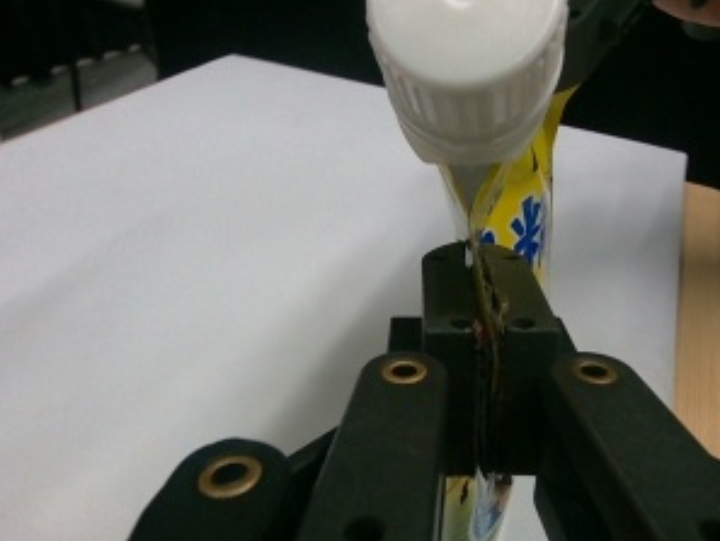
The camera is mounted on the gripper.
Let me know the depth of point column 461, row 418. 0.081 m from the camera.
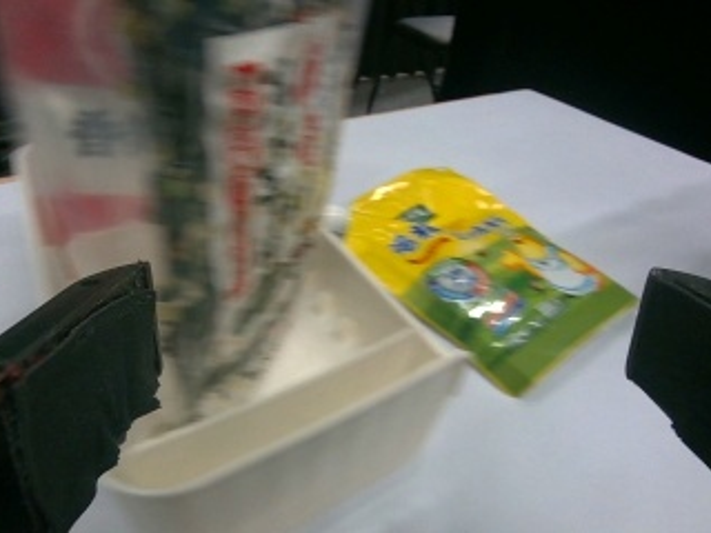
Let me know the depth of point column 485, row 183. 0.464 m from the camera.
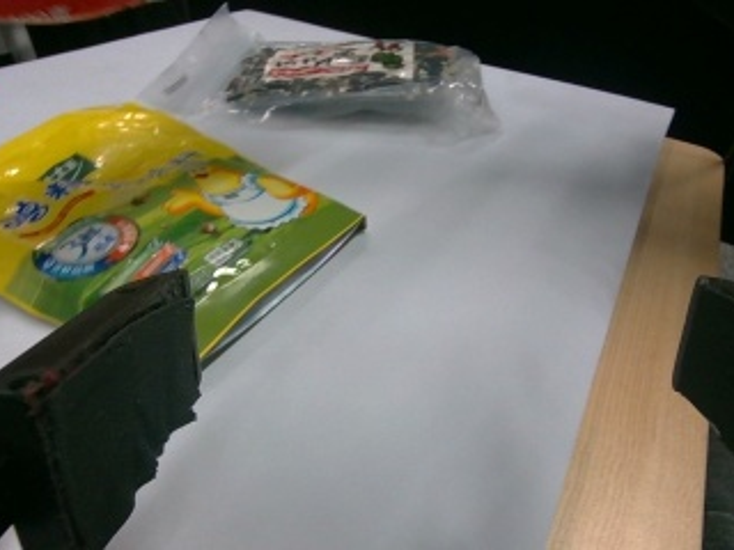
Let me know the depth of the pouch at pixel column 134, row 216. 0.231 m from the camera.
